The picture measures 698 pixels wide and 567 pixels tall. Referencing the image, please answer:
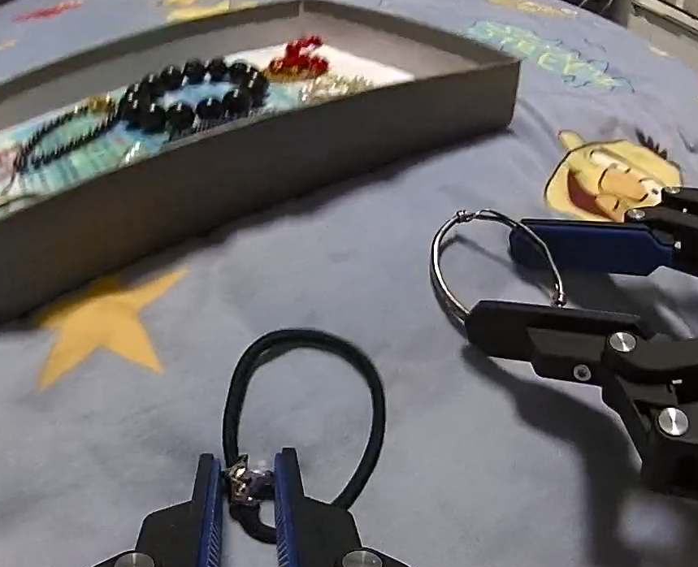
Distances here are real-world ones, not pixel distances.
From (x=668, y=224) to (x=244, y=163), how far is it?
0.15 meters

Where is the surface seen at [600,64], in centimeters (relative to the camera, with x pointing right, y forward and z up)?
(25.6, 41.7, 21.8)

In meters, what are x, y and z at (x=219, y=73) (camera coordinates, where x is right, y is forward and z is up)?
(-0.072, 0.278, 0.129)

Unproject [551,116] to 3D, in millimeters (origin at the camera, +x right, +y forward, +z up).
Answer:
(115, 254, 94)

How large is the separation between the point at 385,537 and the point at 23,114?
0.30m

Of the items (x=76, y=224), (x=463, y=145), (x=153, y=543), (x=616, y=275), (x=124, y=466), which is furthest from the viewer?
(x=463, y=145)

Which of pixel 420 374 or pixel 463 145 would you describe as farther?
pixel 463 145

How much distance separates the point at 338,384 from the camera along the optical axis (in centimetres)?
13.6

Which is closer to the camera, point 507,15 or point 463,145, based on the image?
point 463,145

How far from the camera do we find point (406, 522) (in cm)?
11.3

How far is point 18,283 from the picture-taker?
0.412 ft

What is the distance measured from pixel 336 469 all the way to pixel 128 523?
5.4 cm

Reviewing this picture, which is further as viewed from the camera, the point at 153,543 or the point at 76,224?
the point at 76,224

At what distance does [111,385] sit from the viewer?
0.398 feet

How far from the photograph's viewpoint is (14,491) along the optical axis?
3.78 inches

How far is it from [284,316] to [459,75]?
0.13m

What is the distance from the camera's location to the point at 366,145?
18.6cm

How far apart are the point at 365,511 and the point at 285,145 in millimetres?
115

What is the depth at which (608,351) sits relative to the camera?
0.11 metres

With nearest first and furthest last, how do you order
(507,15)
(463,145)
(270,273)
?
(270,273) < (463,145) < (507,15)

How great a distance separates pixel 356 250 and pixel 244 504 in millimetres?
90

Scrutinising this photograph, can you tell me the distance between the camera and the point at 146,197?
0.460 feet

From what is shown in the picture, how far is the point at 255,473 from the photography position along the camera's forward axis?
11.1 centimetres
